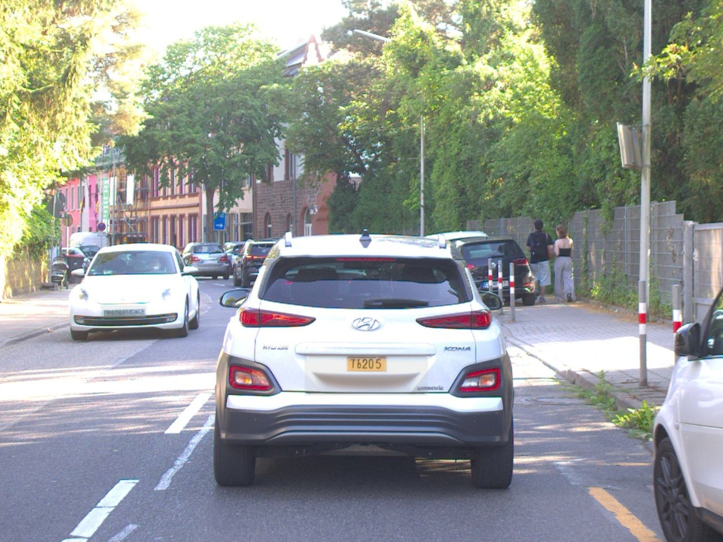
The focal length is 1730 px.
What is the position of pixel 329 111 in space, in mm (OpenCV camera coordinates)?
(-1366, -6744, 73524)

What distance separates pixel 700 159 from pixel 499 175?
1951cm

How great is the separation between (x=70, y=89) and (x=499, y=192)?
62.0ft

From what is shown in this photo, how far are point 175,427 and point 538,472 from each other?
365cm

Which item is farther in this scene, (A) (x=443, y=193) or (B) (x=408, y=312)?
(A) (x=443, y=193)

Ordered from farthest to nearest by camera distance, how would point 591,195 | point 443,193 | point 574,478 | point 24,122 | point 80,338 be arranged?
point 443,193, point 591,195, point 24,122, point 80,338, point 574,478

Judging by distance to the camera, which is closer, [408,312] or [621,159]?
[408,312]

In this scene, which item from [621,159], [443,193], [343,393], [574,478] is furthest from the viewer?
[443,193]

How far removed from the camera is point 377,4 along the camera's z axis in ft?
202

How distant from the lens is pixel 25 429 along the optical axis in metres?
14.2

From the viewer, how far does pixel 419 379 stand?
968 centimetres

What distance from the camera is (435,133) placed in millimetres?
65392

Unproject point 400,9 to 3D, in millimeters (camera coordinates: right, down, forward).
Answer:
(1388, -9363, 62076)

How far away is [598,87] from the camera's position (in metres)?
31.8

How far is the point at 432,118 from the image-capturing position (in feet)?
217

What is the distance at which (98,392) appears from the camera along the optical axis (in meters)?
17.7

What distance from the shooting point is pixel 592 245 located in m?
37.6

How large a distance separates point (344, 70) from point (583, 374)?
176 feet

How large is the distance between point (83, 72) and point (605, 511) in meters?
27.5

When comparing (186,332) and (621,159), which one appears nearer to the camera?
(186,332)

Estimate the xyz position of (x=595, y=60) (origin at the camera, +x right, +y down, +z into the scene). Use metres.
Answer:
(4.31, -3.85, 31.68)

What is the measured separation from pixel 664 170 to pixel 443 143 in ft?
102

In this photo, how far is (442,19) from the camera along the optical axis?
6149cm
